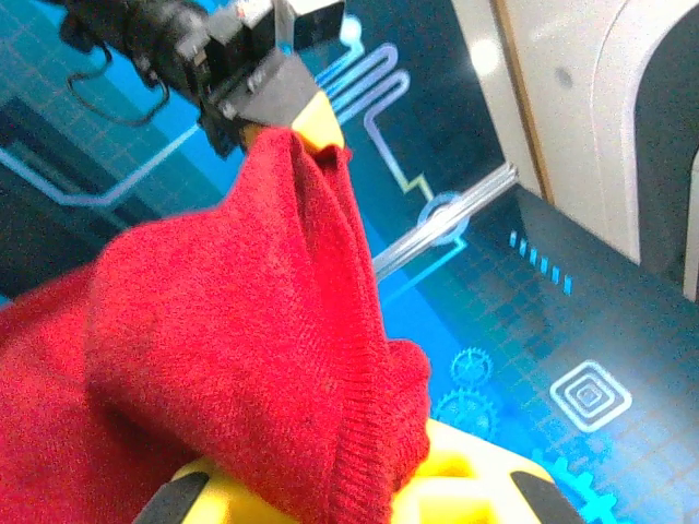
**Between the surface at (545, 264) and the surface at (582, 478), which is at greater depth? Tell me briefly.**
The farther one is the surface at (545, 264).

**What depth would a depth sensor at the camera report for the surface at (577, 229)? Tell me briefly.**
Its depth is about 84.4 centimetres.

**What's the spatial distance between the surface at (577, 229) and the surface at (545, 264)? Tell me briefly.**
Close to 9.7 centimetres.

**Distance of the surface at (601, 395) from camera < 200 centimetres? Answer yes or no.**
Yes

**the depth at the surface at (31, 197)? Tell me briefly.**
It's 66.9 centimetres away.

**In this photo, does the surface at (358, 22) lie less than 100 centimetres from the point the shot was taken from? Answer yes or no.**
Yes

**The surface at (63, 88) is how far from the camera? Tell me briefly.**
The depth is 60.4 centimetres.

